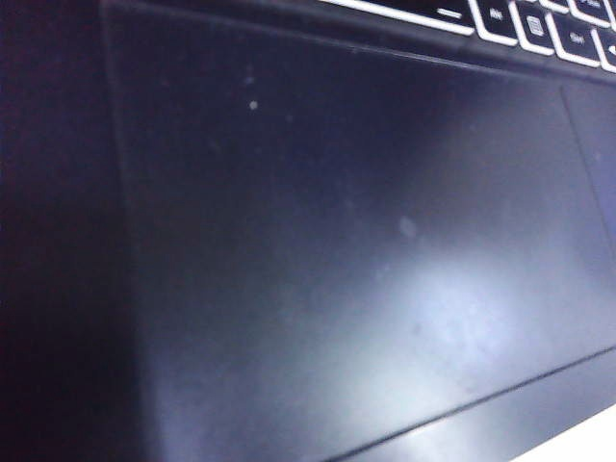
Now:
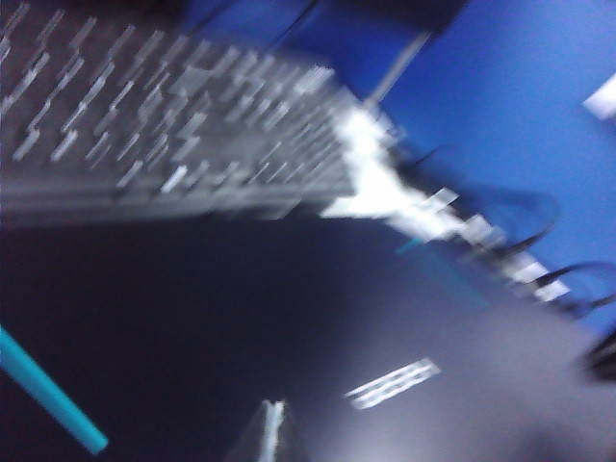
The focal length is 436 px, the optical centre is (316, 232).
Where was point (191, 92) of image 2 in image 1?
out of view
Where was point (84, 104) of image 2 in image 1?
out of view
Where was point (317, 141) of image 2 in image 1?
out of view
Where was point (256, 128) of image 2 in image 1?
out of view
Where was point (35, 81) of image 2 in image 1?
out of view
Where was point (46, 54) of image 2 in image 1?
out of view
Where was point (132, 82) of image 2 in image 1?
out of view
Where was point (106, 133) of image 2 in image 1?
out of view
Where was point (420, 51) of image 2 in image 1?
out of view
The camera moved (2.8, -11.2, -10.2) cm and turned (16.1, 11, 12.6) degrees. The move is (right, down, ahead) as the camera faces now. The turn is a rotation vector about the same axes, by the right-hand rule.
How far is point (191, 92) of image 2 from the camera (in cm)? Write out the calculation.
In image 1: out of view, so can't triangulate
Depth by eye: about 33.1 cm
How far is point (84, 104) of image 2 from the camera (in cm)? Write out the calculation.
In image 1: out of view, so can't triangulate
Depth by eye: about 27.1 cm
